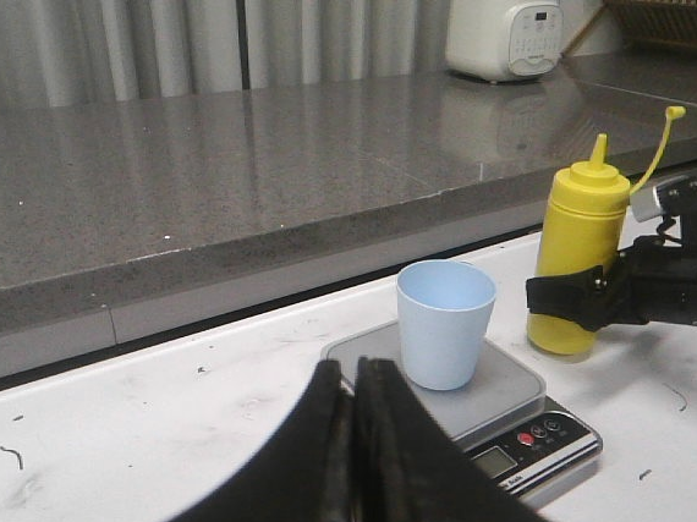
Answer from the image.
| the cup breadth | 65 millimeters |
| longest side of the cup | 101 millimeters |
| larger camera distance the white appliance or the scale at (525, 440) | the white appliance |
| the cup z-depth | 484 millimeters |
